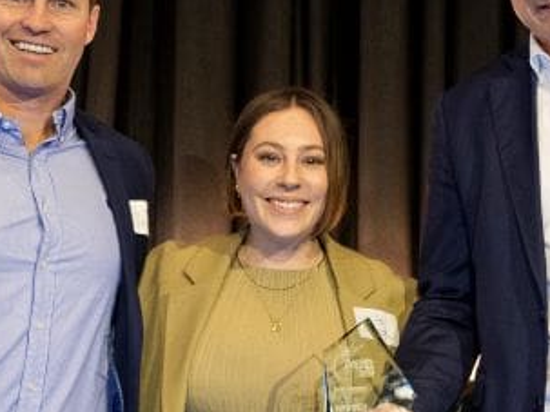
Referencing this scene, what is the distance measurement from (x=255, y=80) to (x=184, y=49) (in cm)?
21

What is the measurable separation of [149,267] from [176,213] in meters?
0.81

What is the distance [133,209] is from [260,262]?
1.04 feet

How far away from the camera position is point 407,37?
3635 millimetres

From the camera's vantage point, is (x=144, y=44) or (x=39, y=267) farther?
(x=144, y=44)

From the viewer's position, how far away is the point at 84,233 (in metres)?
2.46

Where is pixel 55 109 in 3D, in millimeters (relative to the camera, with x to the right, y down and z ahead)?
(-385, -169, 2557)

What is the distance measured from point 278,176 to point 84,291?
47cm

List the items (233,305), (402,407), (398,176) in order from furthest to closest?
(398,176)
(233,305)
(402,407)

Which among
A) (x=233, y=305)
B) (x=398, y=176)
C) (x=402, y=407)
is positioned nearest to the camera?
(x=402, y=407)

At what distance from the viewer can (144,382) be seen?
8.83 feet

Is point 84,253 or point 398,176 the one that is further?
point 398,176

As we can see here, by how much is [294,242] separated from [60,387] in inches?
23.5

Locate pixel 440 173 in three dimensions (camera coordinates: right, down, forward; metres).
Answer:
(0.28, -0.05, 2.44)

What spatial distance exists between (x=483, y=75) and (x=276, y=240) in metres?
0.56

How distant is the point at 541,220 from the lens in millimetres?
2229

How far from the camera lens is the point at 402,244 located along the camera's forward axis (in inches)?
141

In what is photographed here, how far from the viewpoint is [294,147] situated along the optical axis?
107 inches

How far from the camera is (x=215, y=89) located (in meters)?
3.60

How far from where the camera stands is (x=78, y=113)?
2.71 meters

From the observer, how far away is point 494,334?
2250mm

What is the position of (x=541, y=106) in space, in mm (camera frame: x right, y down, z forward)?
(431, -161, 2335)

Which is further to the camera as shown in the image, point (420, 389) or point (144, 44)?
point (144, 44)
